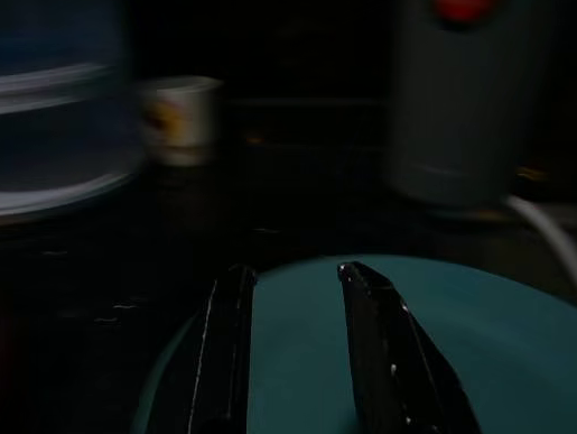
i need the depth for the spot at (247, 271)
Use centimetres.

9.8 cm

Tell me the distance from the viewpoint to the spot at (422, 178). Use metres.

0.374 m

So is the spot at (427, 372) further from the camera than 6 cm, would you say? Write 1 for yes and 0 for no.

1

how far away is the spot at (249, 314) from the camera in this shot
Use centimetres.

8.5 cm

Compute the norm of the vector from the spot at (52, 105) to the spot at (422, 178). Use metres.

0.301 m

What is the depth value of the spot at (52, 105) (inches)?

13.9 in

